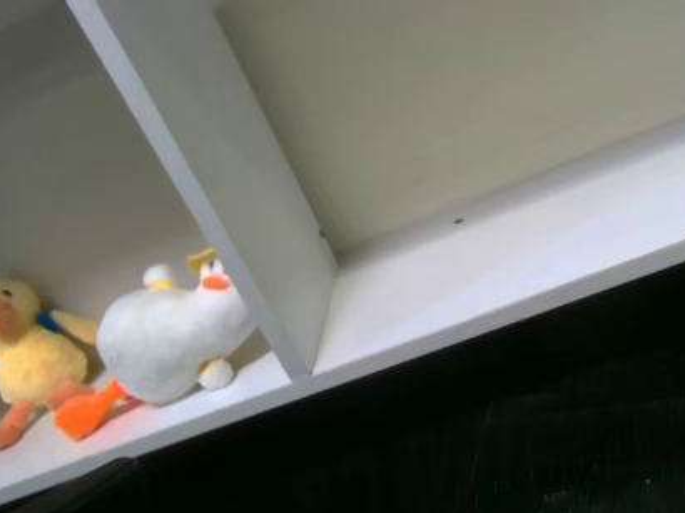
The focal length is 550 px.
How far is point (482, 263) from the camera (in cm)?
36.9
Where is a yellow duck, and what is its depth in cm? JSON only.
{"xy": [32, 360], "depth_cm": 43.0}
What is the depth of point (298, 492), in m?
0.38
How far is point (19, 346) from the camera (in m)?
0.43
